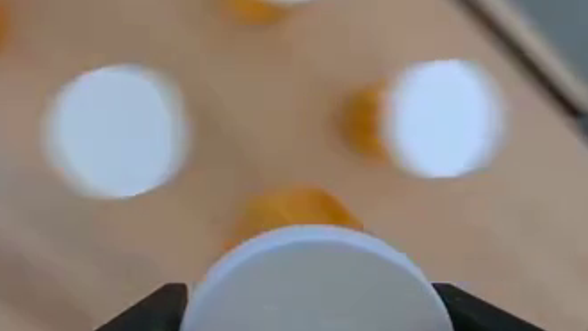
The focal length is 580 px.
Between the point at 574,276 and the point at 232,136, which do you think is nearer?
the point at 232,136

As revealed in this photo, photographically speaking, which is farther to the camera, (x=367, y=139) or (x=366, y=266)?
(x=367, y=139)

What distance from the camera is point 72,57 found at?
25.8 centimetres

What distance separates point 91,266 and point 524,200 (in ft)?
0.779

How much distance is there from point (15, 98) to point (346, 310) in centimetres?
22.0

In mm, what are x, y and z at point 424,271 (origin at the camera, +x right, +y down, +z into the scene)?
(69, 56, 303)

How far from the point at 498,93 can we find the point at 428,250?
0.294 feet

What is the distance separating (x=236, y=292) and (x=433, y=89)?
0.160 m

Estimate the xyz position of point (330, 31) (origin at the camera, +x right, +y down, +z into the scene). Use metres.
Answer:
(0.017, -0.065, 0.286)

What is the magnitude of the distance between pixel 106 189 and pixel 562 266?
25.3 centimetres

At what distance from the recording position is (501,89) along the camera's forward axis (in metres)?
0.310

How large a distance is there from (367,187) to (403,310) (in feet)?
0.682

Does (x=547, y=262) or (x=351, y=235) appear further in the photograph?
(x=547, y=262)

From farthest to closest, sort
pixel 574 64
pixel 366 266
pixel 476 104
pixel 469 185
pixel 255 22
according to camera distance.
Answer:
pixel 574 64, pixel 469 185, pixel 255 22, pixel 476 104, pixel 366 266

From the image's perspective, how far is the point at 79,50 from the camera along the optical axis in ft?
0.848

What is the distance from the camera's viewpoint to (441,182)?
303 mm

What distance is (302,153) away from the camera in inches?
11.21

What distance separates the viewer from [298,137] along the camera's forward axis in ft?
0.932

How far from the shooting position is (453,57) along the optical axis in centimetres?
30.2

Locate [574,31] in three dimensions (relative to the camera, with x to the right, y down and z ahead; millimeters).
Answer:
(630, -300, 1352)

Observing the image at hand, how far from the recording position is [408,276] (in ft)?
0.285

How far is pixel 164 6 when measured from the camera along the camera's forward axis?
266 millimetres

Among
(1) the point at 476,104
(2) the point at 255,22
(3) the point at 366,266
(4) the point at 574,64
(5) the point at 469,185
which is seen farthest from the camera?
(4) the point at 574,64
